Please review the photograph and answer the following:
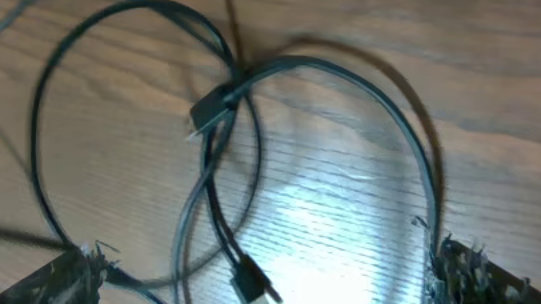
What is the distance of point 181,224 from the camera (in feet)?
0.897

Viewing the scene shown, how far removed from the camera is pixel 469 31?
19.0 cm

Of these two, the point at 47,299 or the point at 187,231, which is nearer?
the point at 47,299

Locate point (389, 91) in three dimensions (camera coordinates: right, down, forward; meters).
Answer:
(0.057, -0.029, 0.209)

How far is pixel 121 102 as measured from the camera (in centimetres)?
27.2

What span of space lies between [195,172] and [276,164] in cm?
5.4

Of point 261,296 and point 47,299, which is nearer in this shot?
point 47,299

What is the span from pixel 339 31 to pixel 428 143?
68 millimetres

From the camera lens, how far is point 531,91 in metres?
0.186

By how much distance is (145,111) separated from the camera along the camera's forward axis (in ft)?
0.874

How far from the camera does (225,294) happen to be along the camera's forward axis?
0.889 ft

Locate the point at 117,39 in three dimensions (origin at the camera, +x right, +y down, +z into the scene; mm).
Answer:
(-96, -70, 263)

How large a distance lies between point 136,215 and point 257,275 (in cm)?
9.2

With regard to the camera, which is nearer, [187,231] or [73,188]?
[187,231]

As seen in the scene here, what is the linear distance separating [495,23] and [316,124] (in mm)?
92

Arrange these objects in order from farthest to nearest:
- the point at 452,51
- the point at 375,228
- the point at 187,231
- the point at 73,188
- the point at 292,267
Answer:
the point at 73,188
the point at 187,231
the point at 292,267
the point at 375,228
the point at 452,51

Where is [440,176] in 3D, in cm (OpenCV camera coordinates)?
(8.0, 1.1, 20.8)

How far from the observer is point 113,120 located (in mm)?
278

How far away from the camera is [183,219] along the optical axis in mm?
272

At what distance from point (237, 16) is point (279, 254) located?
0.134 meters

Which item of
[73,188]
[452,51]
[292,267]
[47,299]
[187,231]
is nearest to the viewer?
[47,299]

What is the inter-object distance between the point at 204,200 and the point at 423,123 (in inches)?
5.21

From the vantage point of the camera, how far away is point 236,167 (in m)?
0.250
